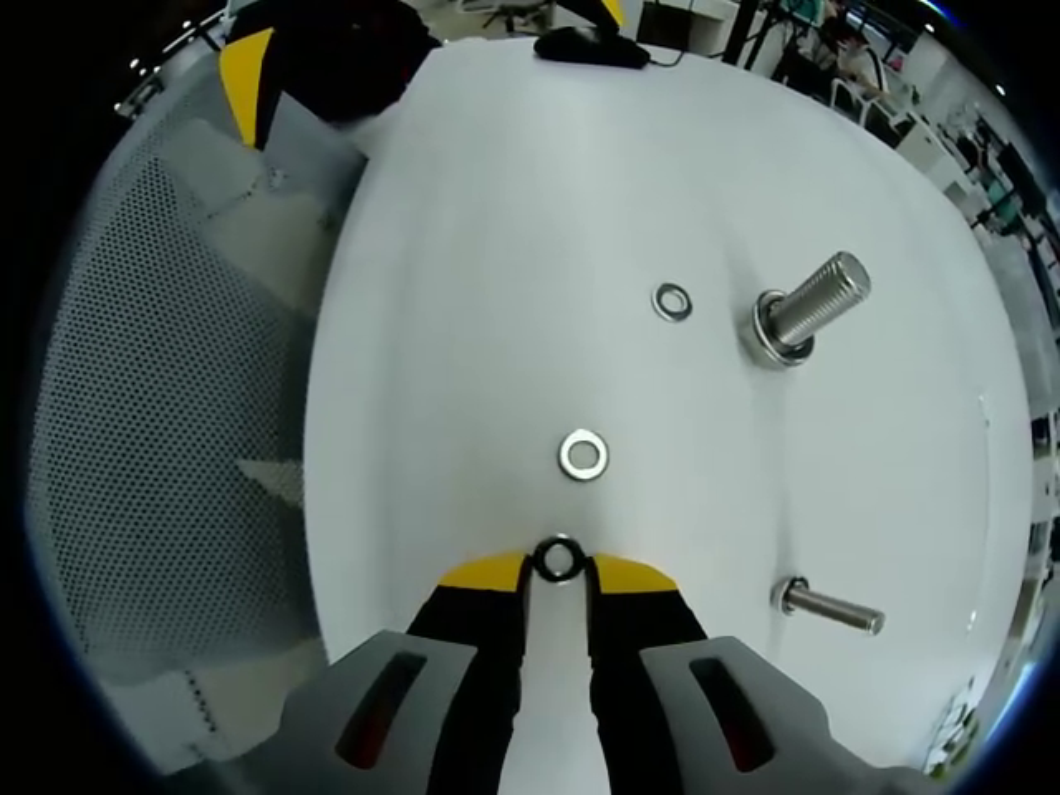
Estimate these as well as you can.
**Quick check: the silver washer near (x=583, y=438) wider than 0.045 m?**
no

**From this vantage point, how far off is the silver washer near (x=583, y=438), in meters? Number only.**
0.134

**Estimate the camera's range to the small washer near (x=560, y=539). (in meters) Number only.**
0.125

